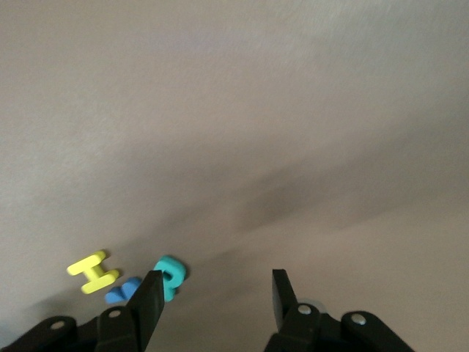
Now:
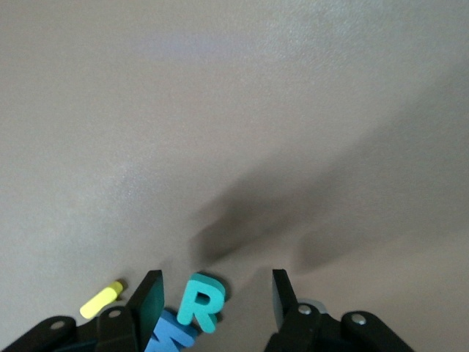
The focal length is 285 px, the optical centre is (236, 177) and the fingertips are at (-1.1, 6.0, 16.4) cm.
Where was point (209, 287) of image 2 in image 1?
[173, 268]
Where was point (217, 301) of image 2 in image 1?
[178, 279]
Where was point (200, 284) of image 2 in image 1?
[166, 266]
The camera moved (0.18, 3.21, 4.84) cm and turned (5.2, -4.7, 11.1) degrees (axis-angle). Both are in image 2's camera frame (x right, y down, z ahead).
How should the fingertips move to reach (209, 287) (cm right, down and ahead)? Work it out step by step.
Same point in image 1: (173, 268)
Lens distortion: small
Without the rotation = (173, 268) rotated by (-5.2, 4.7, -11.1) degrees = (217, 305)
Shift in y = 305 - 287 = 18 px
Pixels from centre = 305 - 177 = 128 px
Depth = (focal length × move down - pixels from centre × move ahead) / shift = (285 × 3.21 - 128 × 4.84) / 18 = (914.85 - 619.52) / 18 = 295.33 / 18 = 16.4 cm
Right of the camera = (x - centre x) × depth / focal length = (209 - 236) × 16.4 / 285 = -1.6 cm
Down from the camera = (y - centre y) × depth / focal length = (287 - 177) × 16.4 / 285 = 6.3 cm
Offset = (right, down, depth) - fingertips = (-1.6, 6.3, 16.4) - (-1.1, 6.0, 16.4) = (-0.5, 0.3, 0.0) cm
Would closing now pinch that exact spot? yes
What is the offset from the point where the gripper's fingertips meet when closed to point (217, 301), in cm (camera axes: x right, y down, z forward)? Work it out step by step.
Same point in image 1: (178, 279)
Lens distortion: small
Without the rotation = (178, 279) rotated by (-5.2, 4.7, -11.1) degrees = (224, 315)
Shift in y = 315 - 301 = 14 px
Pixels from centre = 315 - 177 = 138 px
Depth = (focal length × move down - pixels from centre × move ahead) / shift = (285 × 3.21 - 138 × 4.84) / 14 = (914.85 - 667.92) / 14 = 246.93 / 14 = 17.6 cm
Right of the camera = (x - centre x) × depth / focal length = (217 - 236) × 17.6 / 285 = -1.2 cm
Down from the camera = (y - centre y) × depth / focal length = (301 - 177) × 17.6 / 285 = 7.7 cm
Offset = (right, down, depth) - fingertips = (-1.2, 7.7, 17.6) - (-1.1, 6.0, 16.4) = (-0.1, 1.7, 1.2) cm
Would closing now pinch that exact spot? no
